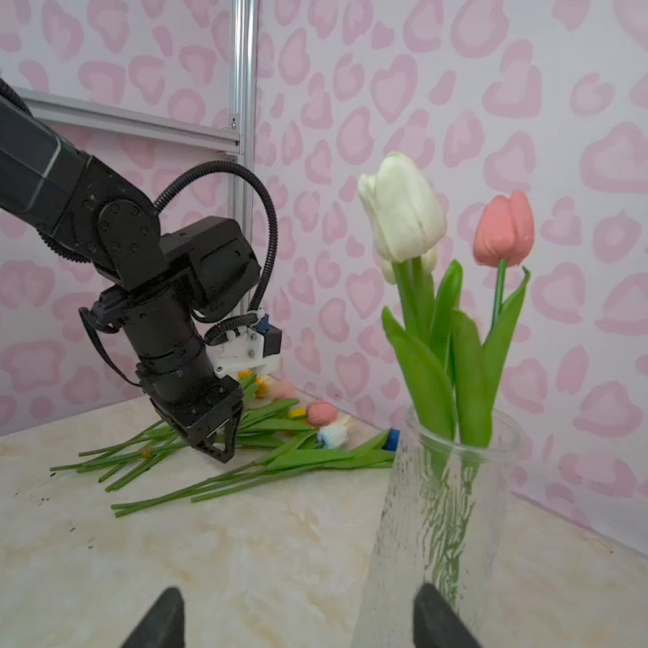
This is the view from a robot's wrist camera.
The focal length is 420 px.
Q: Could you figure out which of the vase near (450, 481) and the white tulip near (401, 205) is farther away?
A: The more distant is the vase.
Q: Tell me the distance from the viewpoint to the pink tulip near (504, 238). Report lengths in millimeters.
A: The camera is 259 millimeters from the pink tulip near (504, 238).
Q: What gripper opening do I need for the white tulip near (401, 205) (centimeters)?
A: The white tulip near (401, 205): about 3.1 centimeters.
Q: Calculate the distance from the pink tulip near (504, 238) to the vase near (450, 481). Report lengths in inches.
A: That's roughly 5.7 inches.
